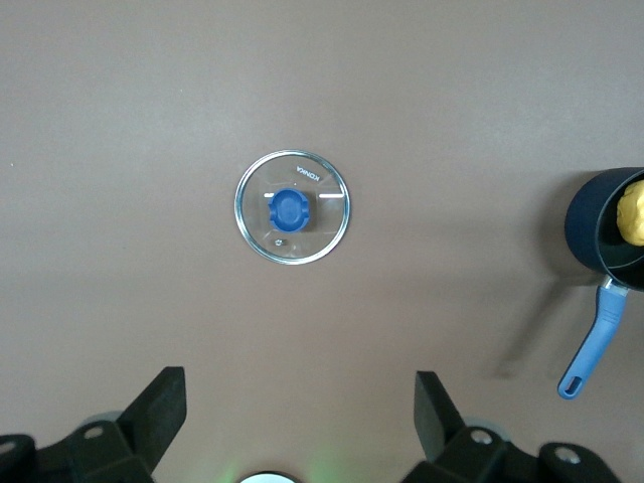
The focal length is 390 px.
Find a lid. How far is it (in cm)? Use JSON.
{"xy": [292, 207], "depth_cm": 53.7}
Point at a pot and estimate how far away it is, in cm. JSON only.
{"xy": [595, 236], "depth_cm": 50.3}
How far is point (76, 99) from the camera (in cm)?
57.5
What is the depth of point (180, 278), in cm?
62.0
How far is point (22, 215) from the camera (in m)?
0.61
